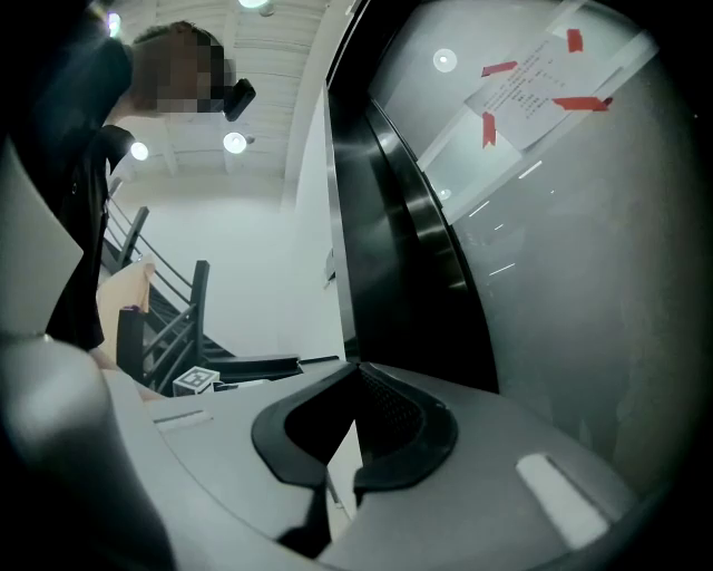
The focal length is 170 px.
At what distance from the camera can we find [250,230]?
354.7cm

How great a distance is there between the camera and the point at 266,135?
324.4 cm

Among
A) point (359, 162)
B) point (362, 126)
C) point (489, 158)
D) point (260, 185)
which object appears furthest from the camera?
point (260, 185)

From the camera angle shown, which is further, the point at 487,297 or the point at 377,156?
the point at 377,156

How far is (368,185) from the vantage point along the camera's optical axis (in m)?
0.441

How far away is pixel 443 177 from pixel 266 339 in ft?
11.801

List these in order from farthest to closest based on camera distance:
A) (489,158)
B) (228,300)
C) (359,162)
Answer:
(228,300) → (359,162) → (489,158)

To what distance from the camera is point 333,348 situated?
596 millimetres

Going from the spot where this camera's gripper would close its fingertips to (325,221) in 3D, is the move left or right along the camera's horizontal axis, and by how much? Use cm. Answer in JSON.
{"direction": "left", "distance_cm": 12.6}

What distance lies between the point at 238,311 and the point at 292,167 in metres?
3.828

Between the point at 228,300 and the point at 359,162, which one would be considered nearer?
the point at 359,162

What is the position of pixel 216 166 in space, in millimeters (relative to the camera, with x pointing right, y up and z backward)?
(-4313, 3479, -3620)

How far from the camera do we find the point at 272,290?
3.322 metres

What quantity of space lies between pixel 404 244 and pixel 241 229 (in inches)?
172.59

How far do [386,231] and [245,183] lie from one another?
547.8cm

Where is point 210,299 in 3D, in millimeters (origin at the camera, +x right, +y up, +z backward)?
(-3042, -387, -2789)

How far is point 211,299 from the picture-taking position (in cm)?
279.8

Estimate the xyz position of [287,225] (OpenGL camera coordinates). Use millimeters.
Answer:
(-1752, 1373, -3924)

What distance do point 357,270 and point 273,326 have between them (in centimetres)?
338.4

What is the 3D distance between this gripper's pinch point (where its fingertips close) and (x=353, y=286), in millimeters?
207

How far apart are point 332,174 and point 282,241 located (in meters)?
3.775

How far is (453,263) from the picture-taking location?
333 millimetres

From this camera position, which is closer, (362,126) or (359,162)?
(359,162)

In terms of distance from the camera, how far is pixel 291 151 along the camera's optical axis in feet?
11.154

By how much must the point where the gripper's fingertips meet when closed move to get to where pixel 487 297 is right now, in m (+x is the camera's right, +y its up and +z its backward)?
(0.258, 0.021, -0.172)

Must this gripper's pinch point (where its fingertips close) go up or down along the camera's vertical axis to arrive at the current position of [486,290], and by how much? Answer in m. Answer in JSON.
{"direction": "up", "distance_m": 0.034}

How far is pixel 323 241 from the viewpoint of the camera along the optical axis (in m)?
0.698
